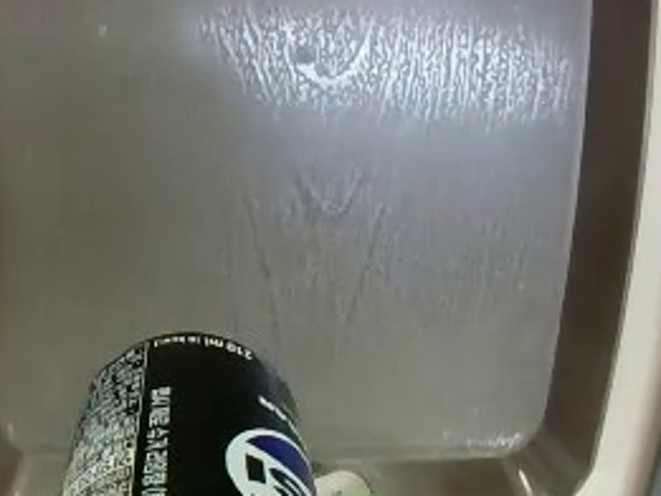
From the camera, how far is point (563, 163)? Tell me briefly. Point (563, 163) sits 38.7 cm from the camera.
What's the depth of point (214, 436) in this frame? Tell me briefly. Point (214, 436) sits 13.9 cm from the camera.
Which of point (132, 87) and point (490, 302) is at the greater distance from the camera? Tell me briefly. Ranking point (132, 87) and point (490, 302) by depth, the farther comes out as point (490, 302).
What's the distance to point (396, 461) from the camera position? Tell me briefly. From where the picture was taken, point (396, 461) is about 40.9 cm away.
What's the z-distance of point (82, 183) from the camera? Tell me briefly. From the lens, point (82, 183) is about 35.1 cm away.
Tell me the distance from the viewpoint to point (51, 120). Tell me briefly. From the lens, point (51, 120) is about 34.2 cm away.
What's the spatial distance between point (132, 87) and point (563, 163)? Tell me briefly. In the real scene, point (132, 87) and point (563, 163) are separated by 18.3 cm, point to point.
